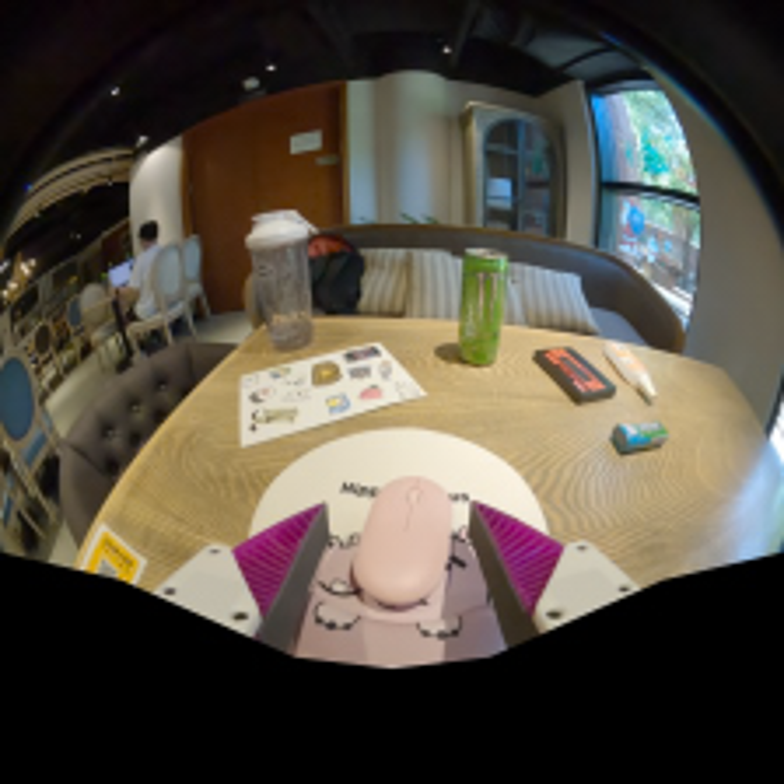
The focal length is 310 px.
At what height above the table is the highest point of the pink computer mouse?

3.1 cm

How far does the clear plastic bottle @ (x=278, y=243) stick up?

20.3 cm

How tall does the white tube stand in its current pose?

1.7 cm

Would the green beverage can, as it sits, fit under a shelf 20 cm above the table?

yep

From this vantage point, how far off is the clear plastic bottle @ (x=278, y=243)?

36.3 cm

